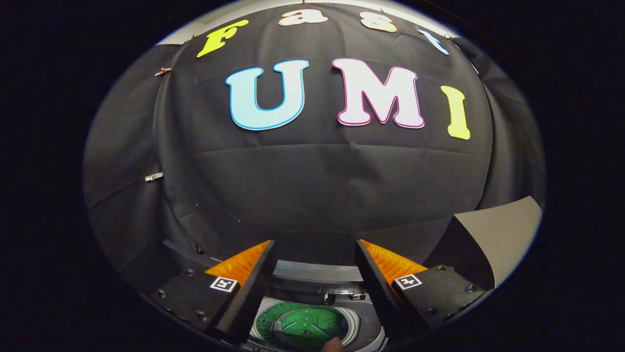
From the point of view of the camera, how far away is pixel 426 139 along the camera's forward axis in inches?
19.95

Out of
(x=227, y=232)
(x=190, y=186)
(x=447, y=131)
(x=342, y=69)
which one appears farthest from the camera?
(x=227, y=232)

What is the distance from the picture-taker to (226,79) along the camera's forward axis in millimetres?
427

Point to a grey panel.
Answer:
(498,234)

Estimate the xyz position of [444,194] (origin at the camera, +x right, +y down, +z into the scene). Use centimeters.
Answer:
(60.6, 6.5, 58.1)

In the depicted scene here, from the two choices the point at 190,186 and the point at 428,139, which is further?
the point at 190,186

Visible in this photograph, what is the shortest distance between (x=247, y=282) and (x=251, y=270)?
1.8 cm

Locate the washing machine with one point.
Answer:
(312, 278)

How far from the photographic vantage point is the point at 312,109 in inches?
19.21

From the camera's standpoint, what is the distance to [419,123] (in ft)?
1.60

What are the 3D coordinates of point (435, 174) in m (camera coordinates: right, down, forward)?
(0.513, -0.042, 0.553)

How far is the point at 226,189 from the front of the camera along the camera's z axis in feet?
1.96

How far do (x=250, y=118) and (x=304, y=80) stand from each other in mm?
246

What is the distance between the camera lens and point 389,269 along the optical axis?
9.2 centimetres

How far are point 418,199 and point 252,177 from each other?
0.70m

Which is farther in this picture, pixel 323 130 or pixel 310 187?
pixel 310 187

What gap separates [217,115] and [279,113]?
26.0cm

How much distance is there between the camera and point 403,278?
6.9 cm

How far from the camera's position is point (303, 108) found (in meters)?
0.49
